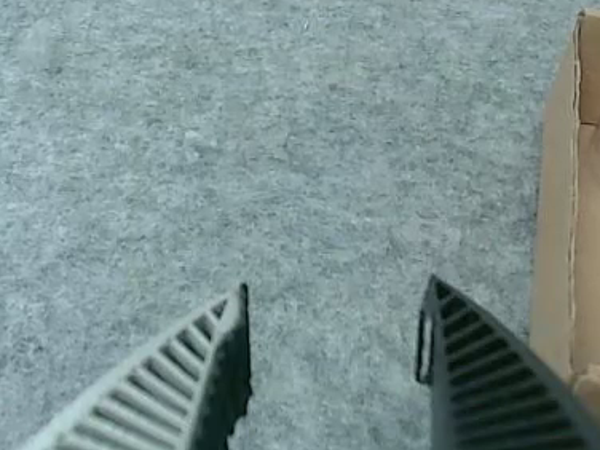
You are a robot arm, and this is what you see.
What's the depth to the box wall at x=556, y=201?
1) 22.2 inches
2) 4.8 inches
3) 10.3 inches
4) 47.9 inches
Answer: 3
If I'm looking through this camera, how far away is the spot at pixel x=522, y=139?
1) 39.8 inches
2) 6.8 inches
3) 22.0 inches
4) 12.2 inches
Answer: 4
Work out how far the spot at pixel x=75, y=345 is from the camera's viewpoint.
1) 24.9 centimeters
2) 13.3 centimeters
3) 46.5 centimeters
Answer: 1
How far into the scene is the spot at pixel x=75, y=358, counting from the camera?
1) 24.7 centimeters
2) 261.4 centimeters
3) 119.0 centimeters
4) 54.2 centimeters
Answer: 1
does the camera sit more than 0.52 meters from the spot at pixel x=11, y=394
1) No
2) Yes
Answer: 1
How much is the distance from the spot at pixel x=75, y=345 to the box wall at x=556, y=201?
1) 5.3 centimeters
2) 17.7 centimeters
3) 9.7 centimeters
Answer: 2
